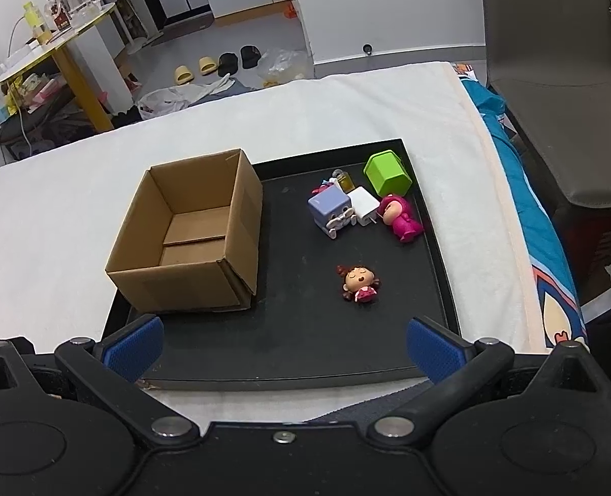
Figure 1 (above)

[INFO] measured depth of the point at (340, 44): 145 cm
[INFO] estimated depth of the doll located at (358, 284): 39 cm
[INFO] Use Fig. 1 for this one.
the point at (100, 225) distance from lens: 59 cm
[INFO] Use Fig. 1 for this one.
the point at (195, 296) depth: 39 cm
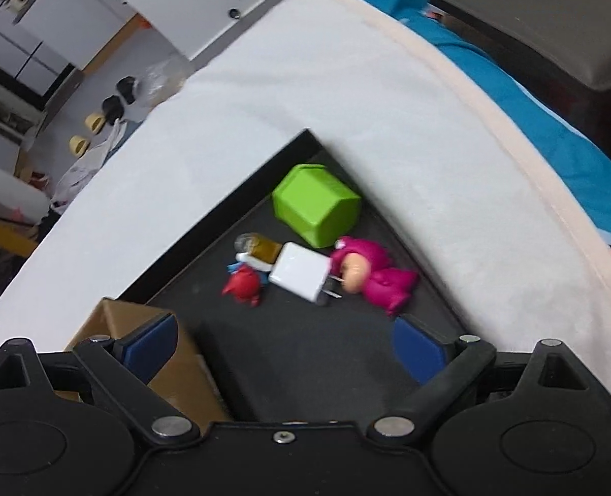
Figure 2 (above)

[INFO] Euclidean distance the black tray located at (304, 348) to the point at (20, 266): 156 cm
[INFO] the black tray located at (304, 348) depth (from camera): 27 cm
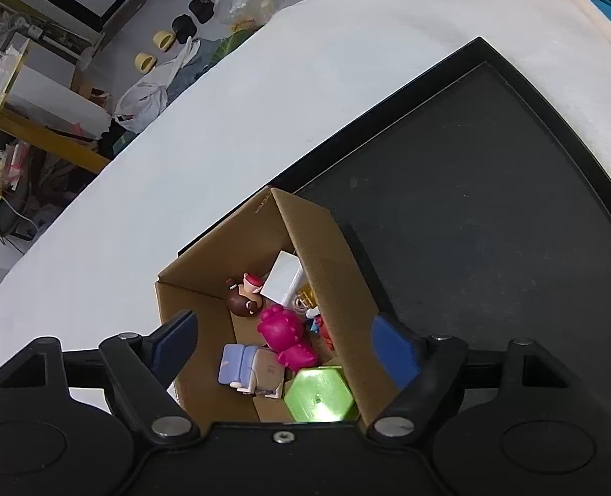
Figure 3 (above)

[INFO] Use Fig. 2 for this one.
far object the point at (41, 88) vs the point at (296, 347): The point at (41, 88)
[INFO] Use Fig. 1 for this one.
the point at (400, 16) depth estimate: 132 cm
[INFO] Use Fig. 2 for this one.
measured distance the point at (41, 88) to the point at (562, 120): 323 cm
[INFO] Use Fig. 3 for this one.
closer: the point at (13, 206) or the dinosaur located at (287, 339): The dinosaur located at (287, 339)
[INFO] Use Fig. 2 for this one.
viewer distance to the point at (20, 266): 127 cm
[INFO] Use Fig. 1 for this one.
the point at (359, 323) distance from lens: 38 cm
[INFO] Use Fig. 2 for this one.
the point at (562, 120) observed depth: 23 cm
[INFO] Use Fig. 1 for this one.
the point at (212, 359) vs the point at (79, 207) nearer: The point at (212, 359)
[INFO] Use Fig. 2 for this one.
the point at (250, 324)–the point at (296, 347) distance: 5 cm
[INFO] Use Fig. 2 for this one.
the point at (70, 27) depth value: 170 cm
